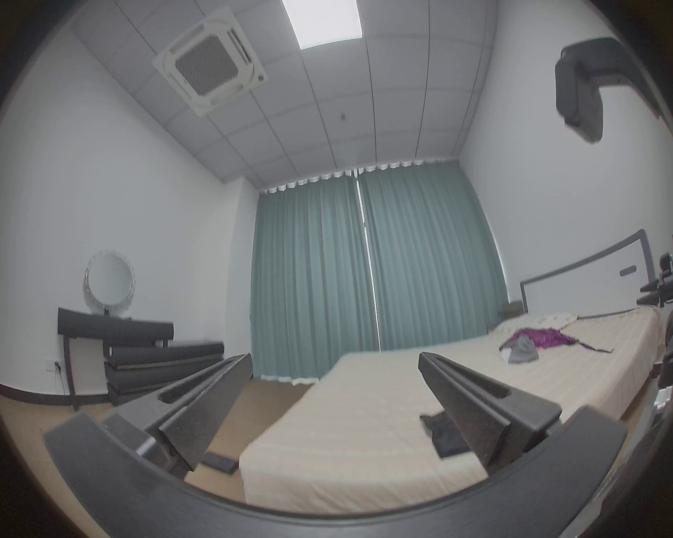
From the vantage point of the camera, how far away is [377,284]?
208.0cm

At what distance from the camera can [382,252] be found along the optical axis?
216.0 centimetres

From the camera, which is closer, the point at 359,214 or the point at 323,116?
the point at 323,116

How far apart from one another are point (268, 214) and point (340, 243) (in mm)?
1311

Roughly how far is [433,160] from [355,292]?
231.7cm

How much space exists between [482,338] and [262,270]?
107.30 inches

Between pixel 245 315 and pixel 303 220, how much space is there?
1530 mm

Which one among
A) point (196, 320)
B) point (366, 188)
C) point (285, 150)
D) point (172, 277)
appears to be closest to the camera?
point (172, 277)

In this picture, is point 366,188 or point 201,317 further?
point 366,188

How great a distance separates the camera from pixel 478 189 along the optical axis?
197.2cm

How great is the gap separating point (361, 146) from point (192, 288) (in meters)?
2.82

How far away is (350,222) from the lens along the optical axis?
2.36 m

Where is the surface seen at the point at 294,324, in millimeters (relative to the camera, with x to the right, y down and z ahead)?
(-506, 692, 2192)

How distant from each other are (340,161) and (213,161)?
6.013 ft

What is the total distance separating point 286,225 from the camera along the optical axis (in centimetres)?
258.8

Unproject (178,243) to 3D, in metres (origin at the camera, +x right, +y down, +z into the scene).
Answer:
(-1.835, -0.291, 1.706)

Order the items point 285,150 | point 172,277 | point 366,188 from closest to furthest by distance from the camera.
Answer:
point 172,277 < point 285,150 < point 366,188

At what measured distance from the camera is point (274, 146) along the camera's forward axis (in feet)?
6.64

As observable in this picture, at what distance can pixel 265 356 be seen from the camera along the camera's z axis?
216.4cm

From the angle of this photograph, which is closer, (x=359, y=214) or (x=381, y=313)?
(x=381, y=313)

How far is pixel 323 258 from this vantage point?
91.59 inches

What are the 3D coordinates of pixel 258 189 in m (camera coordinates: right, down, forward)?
(-1.317, -1.362, 2.841)

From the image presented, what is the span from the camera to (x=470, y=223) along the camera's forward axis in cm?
199.4
